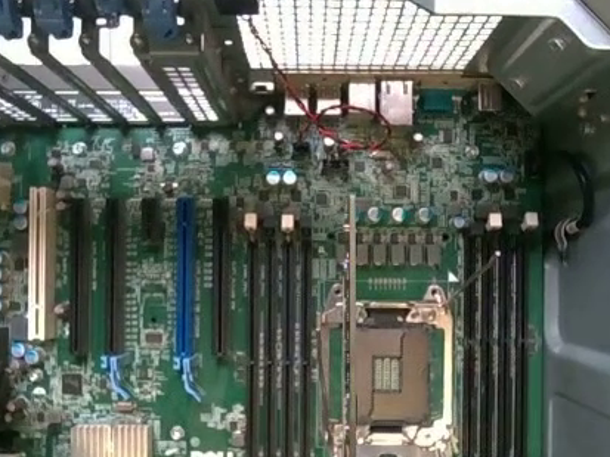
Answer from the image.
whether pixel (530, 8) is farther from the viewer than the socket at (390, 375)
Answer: no
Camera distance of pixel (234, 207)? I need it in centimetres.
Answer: approx. 34.1cm
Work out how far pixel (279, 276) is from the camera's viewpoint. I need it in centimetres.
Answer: approx. 33.6cm
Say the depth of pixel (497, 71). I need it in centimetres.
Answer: approx. 29.3cm
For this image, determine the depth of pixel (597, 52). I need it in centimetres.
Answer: approx. 21.4cm
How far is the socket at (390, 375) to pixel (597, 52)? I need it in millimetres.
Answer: approx. 197mm
